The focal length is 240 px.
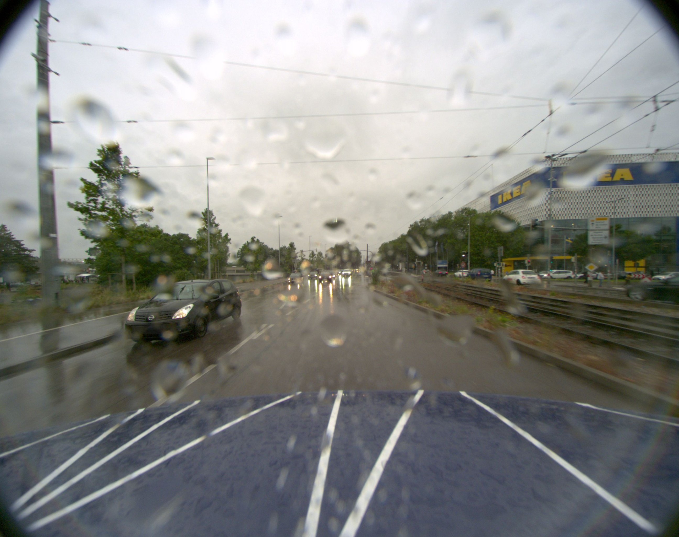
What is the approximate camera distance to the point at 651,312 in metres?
9.45

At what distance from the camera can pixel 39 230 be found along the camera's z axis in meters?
9.24

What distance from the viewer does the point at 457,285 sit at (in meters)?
24.6

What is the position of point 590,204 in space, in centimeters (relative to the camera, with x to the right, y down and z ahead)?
(6789, -1812, 6484)

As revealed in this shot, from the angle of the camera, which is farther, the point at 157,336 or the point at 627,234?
the point at 627,234

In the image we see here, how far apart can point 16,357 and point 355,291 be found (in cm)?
1452

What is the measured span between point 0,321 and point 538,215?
92653mm

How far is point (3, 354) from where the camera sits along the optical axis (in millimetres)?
5180

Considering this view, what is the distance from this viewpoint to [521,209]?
249 ft

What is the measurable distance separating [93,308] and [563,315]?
19079 mm

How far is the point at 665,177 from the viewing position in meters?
63.2

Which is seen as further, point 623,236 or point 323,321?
point 623,236

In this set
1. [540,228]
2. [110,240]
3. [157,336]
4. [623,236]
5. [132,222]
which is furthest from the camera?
[623,236]

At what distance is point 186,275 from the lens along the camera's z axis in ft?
65.2

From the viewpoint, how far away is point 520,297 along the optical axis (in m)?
14.8

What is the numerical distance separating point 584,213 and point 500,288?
2815 inches

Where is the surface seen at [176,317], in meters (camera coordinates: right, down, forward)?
(-3.82, 1.09, 5.55)

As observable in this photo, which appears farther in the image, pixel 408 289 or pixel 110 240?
pixel 408 289

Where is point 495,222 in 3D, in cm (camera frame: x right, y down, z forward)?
(3776, -1185, 5836)

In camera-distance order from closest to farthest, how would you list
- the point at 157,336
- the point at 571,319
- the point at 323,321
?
the point at 157,336, the point at 323,321, the point at 571,319

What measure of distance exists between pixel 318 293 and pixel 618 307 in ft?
51.5

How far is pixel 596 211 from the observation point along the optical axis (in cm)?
6476

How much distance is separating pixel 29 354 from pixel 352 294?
12.8 meters
